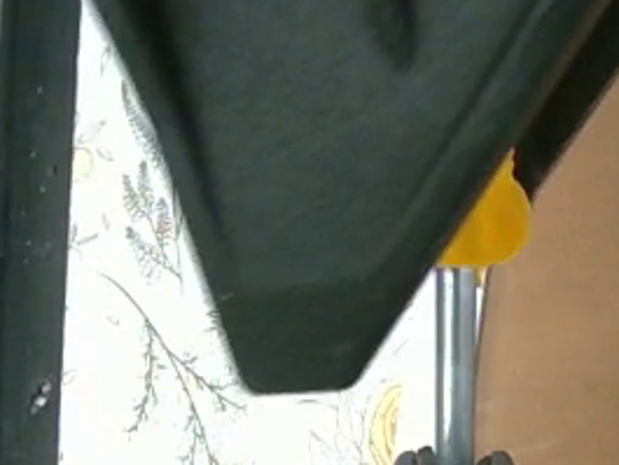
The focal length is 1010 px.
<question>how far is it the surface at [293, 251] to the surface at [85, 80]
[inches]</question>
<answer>10.1 in</answer>
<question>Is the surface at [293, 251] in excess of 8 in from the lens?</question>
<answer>No</answer>
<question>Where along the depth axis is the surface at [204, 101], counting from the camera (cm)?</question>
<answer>9.0 cm</answer>
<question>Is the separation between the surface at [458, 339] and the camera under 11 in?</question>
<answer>Yes</answer>
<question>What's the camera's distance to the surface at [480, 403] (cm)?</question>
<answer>25.8 cm</answer>
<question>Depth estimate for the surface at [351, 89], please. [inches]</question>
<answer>3.3 in</answer>
